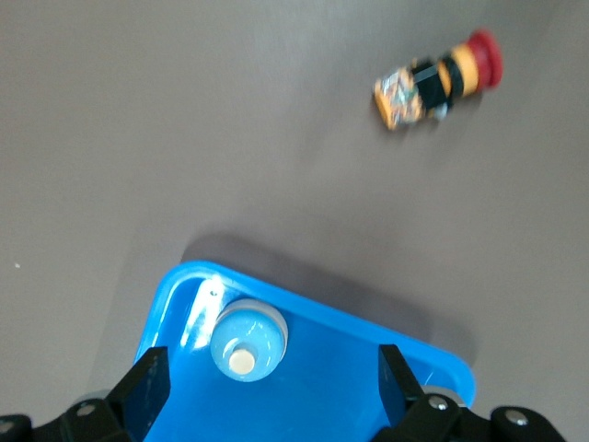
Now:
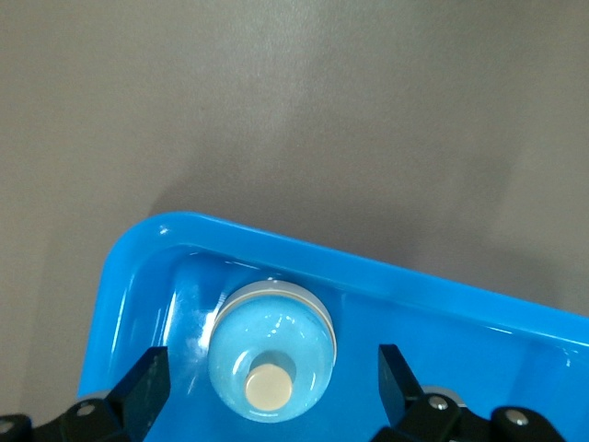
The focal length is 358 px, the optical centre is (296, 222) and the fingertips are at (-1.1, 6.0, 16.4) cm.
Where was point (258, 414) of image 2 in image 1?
[234, 375]
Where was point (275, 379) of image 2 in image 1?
[245, 358]
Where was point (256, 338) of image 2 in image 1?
[239, 334]
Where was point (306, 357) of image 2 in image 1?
[265, 348]
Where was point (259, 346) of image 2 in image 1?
[240, 339]
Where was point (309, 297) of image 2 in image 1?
[275, 314]
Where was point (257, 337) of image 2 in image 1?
[239, 333]
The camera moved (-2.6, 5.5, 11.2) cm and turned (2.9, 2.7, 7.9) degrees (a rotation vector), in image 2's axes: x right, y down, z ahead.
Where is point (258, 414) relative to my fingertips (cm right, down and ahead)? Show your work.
Match in image 1: (234, 375)
Lens distortion: small, but the point shifts too little to triangulate reliably
Estimated depth ≈ 15.6 cm
Right of the camera = (x − centre x) × depth / focal length = (258 − 296) × 15.6 / 358 = -1.7 cm
Down from the camera = (y − centre y) × depth / focal length = (414 − 222) × 15.6 / 358 = 8.4 cm
From the fingertips = (right, down, depth) − fingertips = (-1.7, 8.4, 15.6) − (-1.1, 6.0, 16.4) = (-0.6, 2.4, -0.8) cm
Would closing now pinch that exact spot? no
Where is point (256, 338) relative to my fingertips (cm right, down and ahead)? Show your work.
Match in image 1: (239, 334)
Lens distortion: small
With the camera's turn undone = (239, 334) rotated by (-2.9, -2.7, -7.9) degrees = (238, 363)
Parallax in y = 363 − 338 = 25 px
Pixels from centre = 363 − 222 = 141 px
Depth = (focal length × move down − pixels from centre × move ahead) / parallax = (358 × 5.5 − 141 × 11.2) / 25 = (1969 − 1579.2) / 25 = 389.8 / 25 = 15.6 cm
Right of the camera = (x − centre x) × depth / focal length = (256 − 296) × 15.6 / 358 = -1.7 cm
Down from the camera = (y − centre y) × depth / focal length = (338 − 222) × 15.6 / 358 = 5.1 cm
From the fingertips = (right, down, depth) − fingertips = (-1.7, 5.1, 15.6) − (-1.1, 6.0, 16.4) = (-0.6, -0.9, -0.8) cm
Would closing now pinch that exact spot? yes
